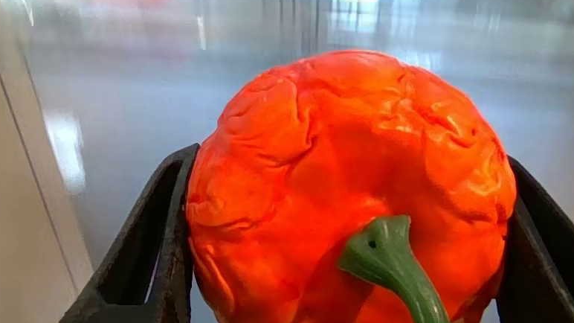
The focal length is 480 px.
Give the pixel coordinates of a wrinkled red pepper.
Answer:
[298,204]

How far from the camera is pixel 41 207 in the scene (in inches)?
27.60

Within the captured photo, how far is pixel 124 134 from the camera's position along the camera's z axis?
1.667 ft

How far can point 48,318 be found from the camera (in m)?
0.841

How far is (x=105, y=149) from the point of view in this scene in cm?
52.2

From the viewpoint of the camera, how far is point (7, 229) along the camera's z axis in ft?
2.408

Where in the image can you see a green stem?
(410,293)

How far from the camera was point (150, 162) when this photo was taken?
0.522 metres

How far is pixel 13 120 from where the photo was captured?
0.620 m
